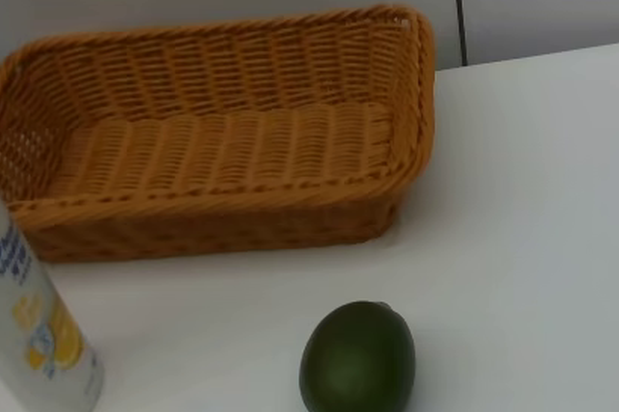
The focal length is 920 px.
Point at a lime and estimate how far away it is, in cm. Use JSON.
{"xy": [360, 370], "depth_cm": 43.0}
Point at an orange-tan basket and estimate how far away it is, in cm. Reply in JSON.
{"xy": [219, 133], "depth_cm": 63.8}
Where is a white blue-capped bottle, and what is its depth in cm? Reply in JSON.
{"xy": [17, 313], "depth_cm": 42.2}
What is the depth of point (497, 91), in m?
0.64
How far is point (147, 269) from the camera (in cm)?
56.0
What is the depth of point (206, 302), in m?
0.54
